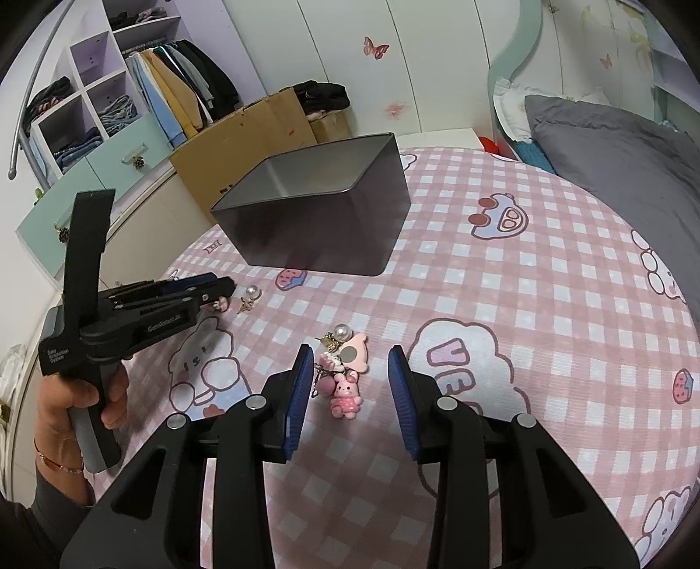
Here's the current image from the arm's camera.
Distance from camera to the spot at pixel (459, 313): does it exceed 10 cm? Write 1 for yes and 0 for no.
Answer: 1
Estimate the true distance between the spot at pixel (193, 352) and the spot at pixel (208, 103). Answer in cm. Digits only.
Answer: 128.4
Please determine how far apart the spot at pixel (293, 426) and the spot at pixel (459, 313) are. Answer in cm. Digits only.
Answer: 11.0
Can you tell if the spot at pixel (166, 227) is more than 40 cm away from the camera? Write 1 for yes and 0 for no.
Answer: 1
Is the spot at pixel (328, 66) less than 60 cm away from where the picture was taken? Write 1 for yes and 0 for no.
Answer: 0
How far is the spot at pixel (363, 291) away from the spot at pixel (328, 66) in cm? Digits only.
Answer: 134.2
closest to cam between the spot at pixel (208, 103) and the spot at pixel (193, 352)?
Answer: spot at pixel (193, 352)
